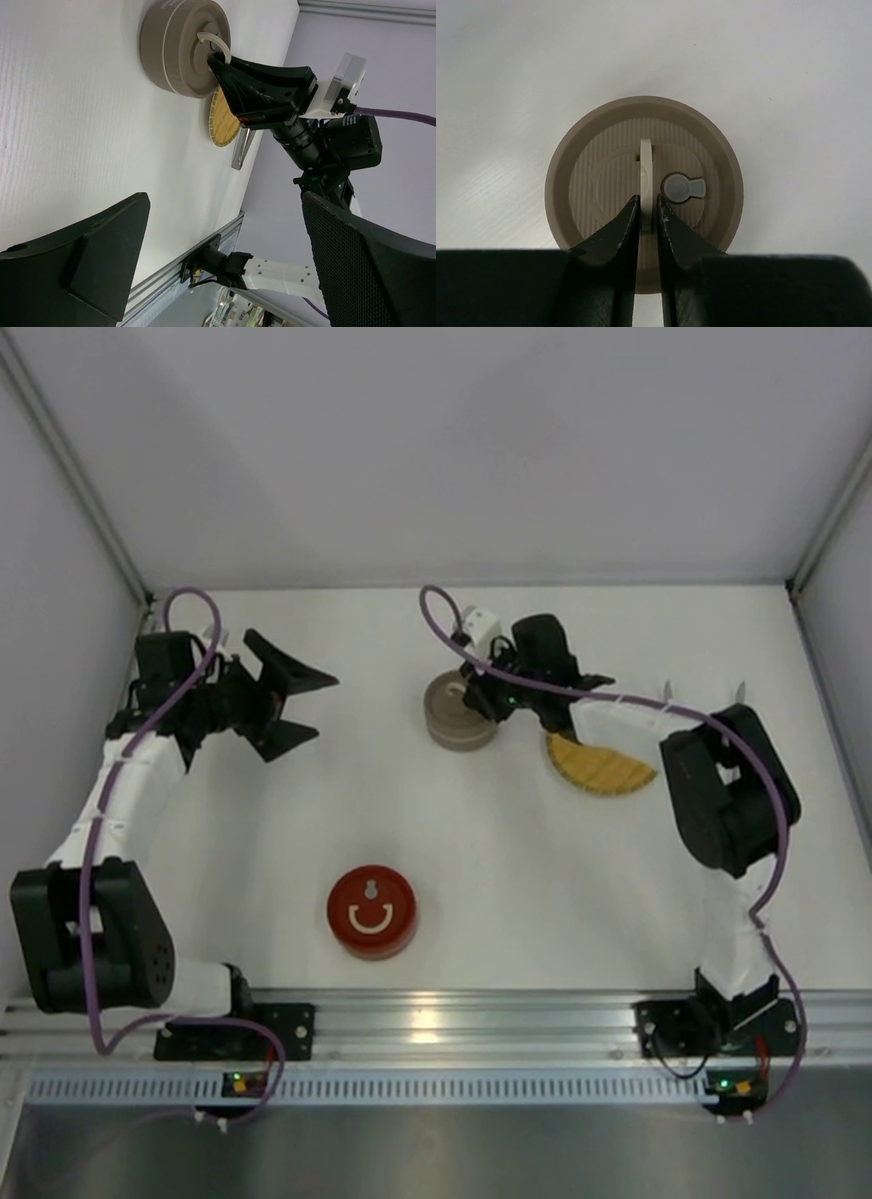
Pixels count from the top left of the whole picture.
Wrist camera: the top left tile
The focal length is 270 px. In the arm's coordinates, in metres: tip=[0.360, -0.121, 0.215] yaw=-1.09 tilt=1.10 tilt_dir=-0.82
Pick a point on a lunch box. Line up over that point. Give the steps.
Lunch box: at (170, 48)
Where the gripper would land: (20, 124)
Gap right in the picture ≈ 0.151 m
Gap up in the picture ≈ 0.035 m
Picture right, in the arm's axes = (cos(yaw), sin(yaw)) = (cos(-1.09), sin(-1.09)) = (0.462, -0.887)
Picture up, in the arm's axes = (-sin(yaw), cos(yaw)) = (0.887, 0.462)
Move = gap right × picture right + gap up × picture up = 0.151 × (0.462, -0.887) + 0.035 × (0.887, 0.462) = (0.101, -0.118) m
Target = tip + move = (0.360, -0.121) + (0.101, -0.118) = (0.461, -0.239) m
Length of the move = √(0.101² + (-0.118)²) = 0.155 m
Lined up before moving (within 0.02 m)? 0.155 ≥ 0.02, so no
